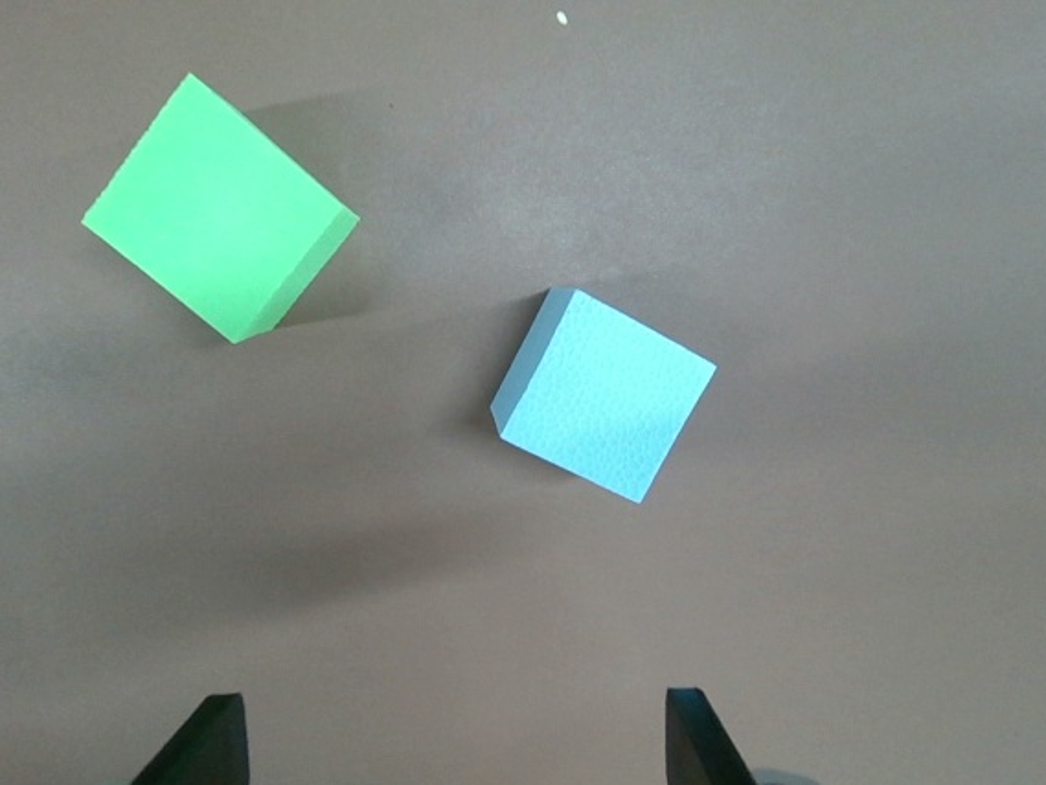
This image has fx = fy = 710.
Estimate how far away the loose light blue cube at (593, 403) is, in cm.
25.7
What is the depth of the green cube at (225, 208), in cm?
23.5
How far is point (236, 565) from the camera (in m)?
0.32
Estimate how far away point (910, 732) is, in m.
0.38
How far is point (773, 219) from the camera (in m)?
0.31
